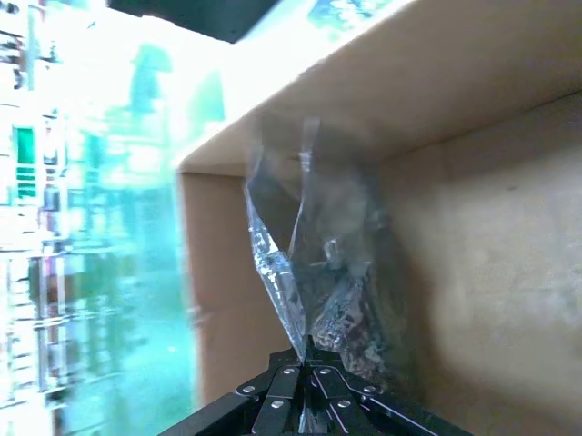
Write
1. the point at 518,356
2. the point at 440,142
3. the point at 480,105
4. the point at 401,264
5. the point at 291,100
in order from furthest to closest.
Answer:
the point at 401,264 > the point at 440,142 > the point at 518,356 > the point at 480,105 > the point at 291,100

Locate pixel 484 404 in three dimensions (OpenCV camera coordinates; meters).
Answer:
(0.136, 0.131, 0.246)

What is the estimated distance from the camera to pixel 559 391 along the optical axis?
0.702ft

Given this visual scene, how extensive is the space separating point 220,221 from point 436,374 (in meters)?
0.20

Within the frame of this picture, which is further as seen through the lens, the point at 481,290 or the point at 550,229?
the point at 481,290

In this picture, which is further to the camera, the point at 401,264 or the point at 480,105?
the point at 401,264

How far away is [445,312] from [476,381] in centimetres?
5.0

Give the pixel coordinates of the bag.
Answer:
[318,272]

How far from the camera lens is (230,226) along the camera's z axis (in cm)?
27.3

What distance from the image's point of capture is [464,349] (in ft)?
0.84

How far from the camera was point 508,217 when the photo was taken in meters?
0.24

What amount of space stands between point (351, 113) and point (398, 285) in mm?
159

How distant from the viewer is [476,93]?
19.2 cm

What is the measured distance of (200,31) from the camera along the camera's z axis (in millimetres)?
443

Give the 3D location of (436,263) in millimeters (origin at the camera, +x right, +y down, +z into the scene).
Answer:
(113, 36, 272)

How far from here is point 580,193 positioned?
208 mm

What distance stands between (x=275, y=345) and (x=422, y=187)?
170 mm

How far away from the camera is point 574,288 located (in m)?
0.21
